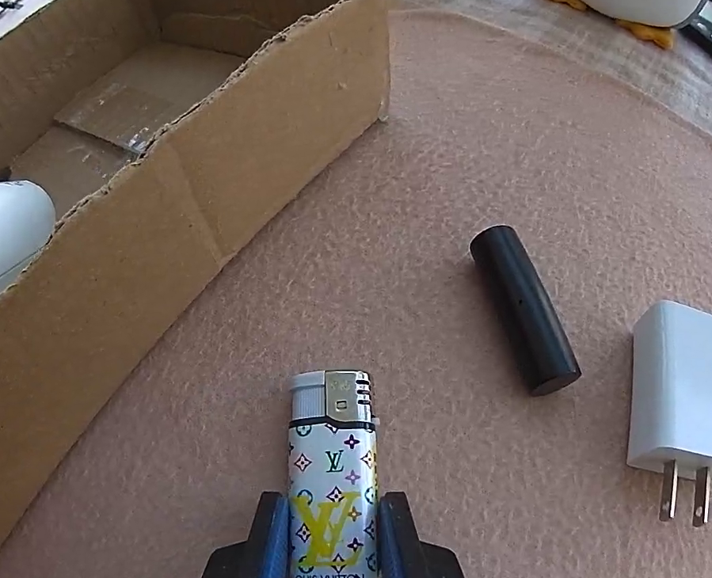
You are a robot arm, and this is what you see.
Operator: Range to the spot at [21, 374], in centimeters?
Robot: 9.7 centimeters, roughly.
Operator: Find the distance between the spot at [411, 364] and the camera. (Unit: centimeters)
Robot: Roughly 14.2 centimeters.
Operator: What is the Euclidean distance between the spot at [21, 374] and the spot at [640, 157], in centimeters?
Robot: Somewhere around 24.2 centimeters.
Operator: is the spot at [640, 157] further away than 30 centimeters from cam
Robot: No.
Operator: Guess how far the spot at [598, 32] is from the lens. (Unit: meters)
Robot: About 0.255 meters from the camera.
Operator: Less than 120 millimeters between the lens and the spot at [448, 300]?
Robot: No.
